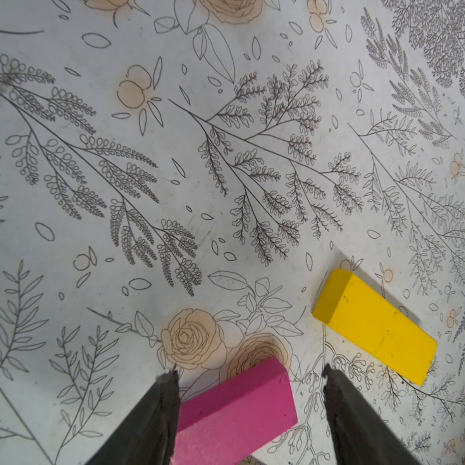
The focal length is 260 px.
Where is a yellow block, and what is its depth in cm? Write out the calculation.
Pixel: (352, 309)
Opposite edges: (363, 349), (392, 306)
Span in the image = sqrt((392 - 363)**2 + (349 - 306)**2) = 52 px
True span ~ 2.9 cm
Distance = focal length * true span / span in the image = 260 * 2.9 / 52 = 14.5 cm
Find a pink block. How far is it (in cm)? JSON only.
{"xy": [243, 412], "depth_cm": 11.9}
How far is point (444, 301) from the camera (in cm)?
19.4
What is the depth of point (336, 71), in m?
0.148
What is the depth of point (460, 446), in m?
0.209
